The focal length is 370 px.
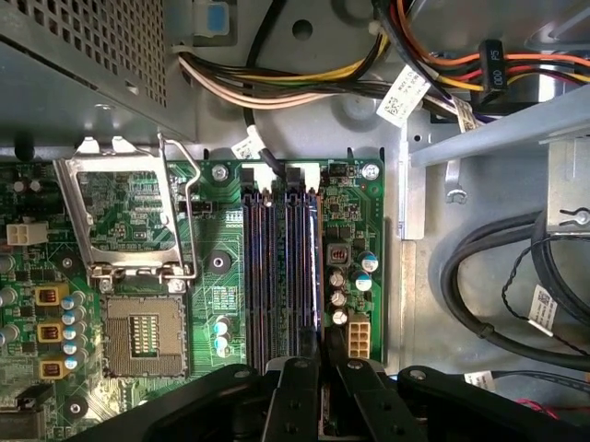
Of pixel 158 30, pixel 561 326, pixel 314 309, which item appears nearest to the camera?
pixel 158 30

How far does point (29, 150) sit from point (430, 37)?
19.7 centimetres

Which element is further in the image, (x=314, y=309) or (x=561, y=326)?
(x=561, y=326)

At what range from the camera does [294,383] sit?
9.9 cm

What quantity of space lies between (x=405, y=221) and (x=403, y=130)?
4.5 centimetres

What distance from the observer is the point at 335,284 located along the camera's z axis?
167 millimetres

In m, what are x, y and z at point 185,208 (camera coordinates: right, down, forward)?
(-0.051, -0.008, 0.168)

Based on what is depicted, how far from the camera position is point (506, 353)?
193 millimetres

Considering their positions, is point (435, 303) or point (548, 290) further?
point (435, 303)

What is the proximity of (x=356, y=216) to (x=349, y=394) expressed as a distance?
3.79 inches

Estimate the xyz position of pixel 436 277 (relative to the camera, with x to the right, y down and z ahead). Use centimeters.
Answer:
(7.5, 2.8, 19.3)

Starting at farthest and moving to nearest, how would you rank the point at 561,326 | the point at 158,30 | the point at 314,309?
1. the point at 561,326
2. the point at 314,309
3. the point at 158,30

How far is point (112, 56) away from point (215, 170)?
0.252 feet

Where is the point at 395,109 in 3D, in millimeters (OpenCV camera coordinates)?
(41, -48, 150)

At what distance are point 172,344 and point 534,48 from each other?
217 millimetres

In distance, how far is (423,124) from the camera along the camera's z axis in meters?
0.177

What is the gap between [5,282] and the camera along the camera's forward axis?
0.591 ft

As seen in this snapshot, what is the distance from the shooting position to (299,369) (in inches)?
4.37

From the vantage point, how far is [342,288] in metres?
0.173

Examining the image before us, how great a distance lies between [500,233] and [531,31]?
0.300 ft

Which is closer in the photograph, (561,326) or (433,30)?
(433,30)

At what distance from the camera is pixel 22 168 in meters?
0.175

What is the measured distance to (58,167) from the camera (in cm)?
15.1
